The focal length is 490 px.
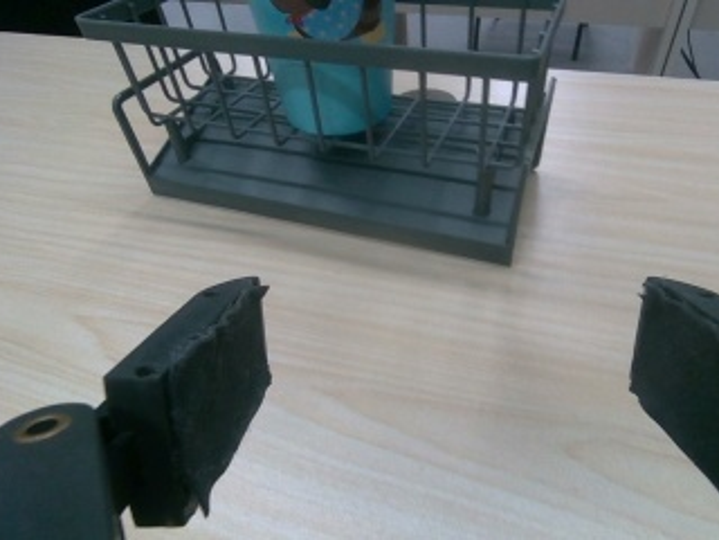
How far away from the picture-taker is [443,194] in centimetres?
25.5

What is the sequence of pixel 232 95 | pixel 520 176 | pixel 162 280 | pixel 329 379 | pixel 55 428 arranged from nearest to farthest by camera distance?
1. pixel 55 428
2. pixel 329 379
3. pixel 520 176
4. pixel 162 280
5. pixel 232 95

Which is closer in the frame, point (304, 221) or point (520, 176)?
point (520, 176)

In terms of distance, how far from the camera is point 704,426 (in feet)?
0.24

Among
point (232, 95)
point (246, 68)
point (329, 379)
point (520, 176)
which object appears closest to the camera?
point (329, 379)

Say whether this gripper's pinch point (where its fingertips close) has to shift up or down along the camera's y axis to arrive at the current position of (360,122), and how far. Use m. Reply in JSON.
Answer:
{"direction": "up", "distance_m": 0.083}

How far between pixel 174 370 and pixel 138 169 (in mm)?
319

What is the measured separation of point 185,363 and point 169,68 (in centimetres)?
28.7

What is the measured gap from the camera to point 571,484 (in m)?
0.17

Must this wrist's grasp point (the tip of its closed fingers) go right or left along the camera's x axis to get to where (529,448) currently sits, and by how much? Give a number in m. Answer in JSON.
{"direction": "right", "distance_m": 0.044}

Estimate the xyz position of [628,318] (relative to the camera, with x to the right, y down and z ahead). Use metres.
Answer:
(0.122, 0.022, 0.211)

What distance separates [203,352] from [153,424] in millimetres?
12

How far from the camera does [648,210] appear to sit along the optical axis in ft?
0.85

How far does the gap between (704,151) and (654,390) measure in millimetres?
285

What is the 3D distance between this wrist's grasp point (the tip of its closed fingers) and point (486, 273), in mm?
137

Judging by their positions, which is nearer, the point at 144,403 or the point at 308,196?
the point at 144,403

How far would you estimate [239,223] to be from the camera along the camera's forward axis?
0.29 metres

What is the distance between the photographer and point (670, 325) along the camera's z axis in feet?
0.27

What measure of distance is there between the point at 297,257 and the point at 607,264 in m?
0.16

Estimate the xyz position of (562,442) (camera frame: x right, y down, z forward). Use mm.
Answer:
(76, 64, 176)

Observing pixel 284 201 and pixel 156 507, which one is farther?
pixel 284 201

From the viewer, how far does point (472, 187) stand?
0.25 m

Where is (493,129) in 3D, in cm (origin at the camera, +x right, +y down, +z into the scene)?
(7.5, -7.8, 26.7)

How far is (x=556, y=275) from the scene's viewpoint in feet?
0.77

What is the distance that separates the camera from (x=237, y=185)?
29.2 centimetres

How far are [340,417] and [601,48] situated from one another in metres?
2.28

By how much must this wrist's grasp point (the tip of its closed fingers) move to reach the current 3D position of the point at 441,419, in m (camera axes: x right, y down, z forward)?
(0.013, 0.052, 0.078)
